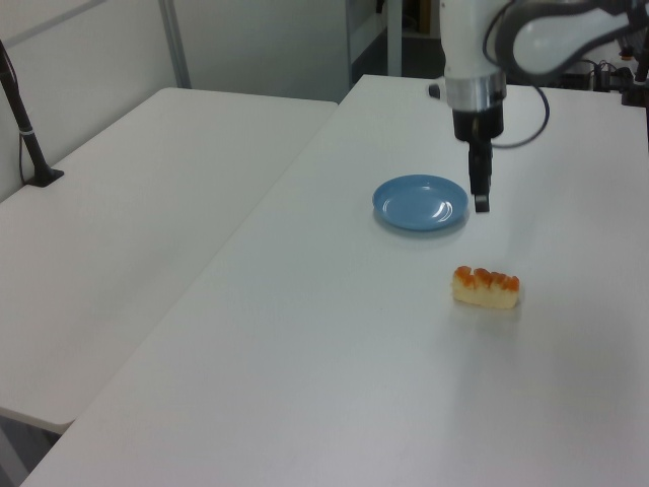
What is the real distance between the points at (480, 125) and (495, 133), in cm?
3.0
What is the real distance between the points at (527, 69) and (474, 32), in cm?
11.2
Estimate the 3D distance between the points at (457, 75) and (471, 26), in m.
0.071
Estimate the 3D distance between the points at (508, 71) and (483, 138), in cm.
14.5
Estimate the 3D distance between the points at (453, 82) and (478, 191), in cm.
16.7
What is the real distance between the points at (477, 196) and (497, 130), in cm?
10.5
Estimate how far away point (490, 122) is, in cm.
92.3
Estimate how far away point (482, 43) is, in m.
0.856
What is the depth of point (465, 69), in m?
0.881
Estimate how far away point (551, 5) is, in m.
0.750
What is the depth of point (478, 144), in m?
0.941
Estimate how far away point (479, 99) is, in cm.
89.8
